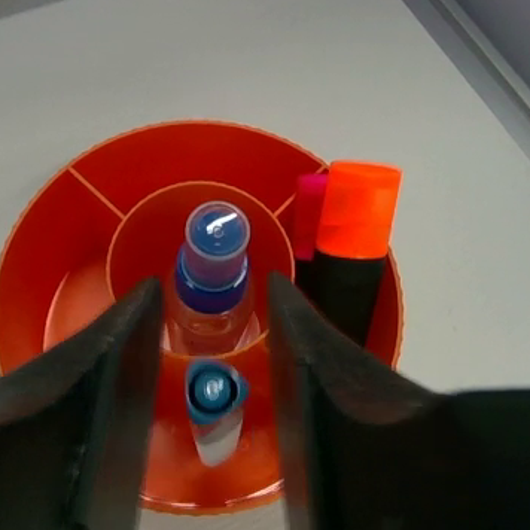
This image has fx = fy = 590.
end effector tip to the blue pen distance (centimeters): 2.8
